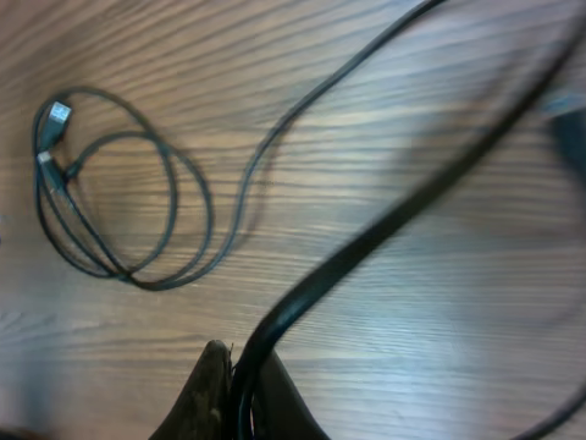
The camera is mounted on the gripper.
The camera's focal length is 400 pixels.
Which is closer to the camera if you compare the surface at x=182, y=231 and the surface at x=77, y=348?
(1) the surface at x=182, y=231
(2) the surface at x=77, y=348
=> 1
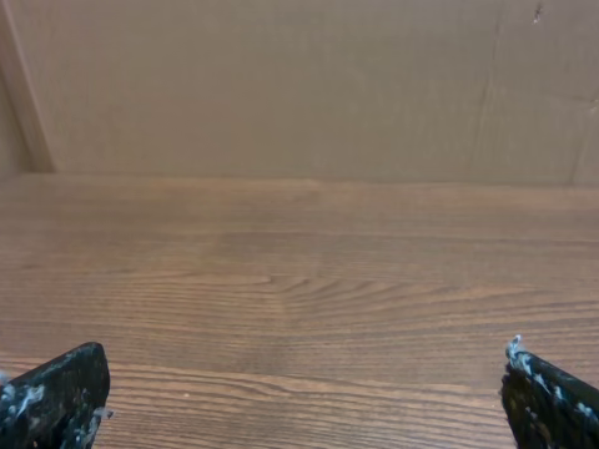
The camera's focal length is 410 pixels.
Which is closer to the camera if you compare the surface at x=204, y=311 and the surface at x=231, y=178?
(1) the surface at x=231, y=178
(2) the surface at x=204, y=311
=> 2
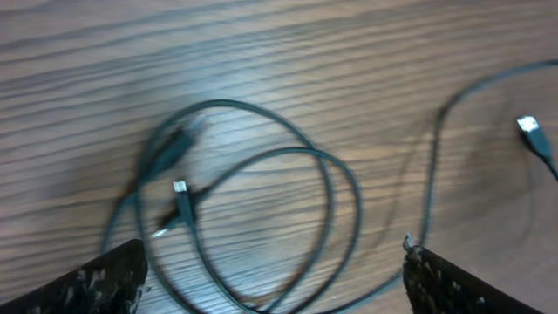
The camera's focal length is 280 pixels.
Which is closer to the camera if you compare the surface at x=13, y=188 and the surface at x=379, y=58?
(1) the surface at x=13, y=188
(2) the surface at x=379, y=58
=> 1
